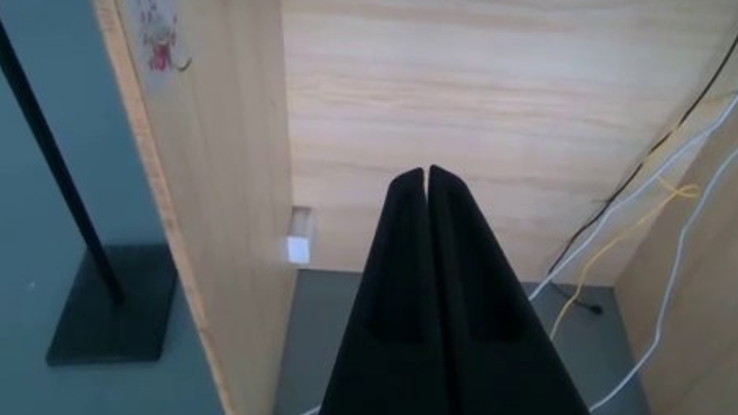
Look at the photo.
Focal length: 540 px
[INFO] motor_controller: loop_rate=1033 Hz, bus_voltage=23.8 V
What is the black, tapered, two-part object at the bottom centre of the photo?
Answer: The gripper's jaws
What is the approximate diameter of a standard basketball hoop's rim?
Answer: The rim of a standard basketball hoop is approximately 46 centimetres (18 inches) in diameter.
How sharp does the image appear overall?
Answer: The image appears somewhat soft and lacks fine detail.
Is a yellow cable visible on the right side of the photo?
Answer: Yes, a yellow cable is visible on the right side.
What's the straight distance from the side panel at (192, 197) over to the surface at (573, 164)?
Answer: 29.5 inches
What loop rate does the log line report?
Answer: The log line reports a loop rate of 1033 Hz.
